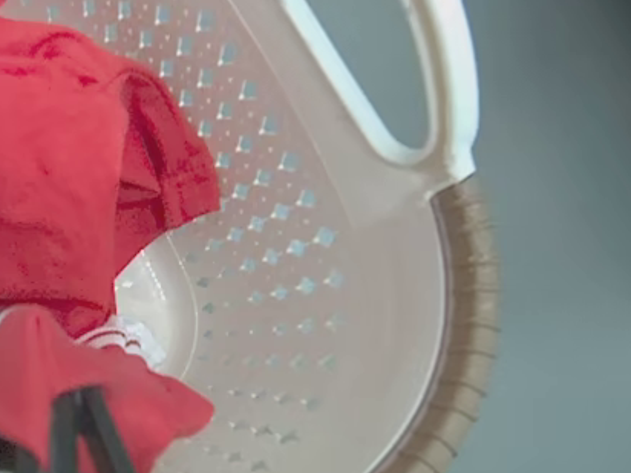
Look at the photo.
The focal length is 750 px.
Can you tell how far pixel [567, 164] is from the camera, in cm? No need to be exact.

Close to 43 cm.

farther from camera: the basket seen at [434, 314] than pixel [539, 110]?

no

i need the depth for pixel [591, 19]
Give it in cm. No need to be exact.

46 cm from the camera.

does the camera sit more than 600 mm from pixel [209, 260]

no

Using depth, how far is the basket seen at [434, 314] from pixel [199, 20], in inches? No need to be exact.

Just about 4 in.

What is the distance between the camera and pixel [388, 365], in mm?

Roughly 205 mm from the viewpoint.

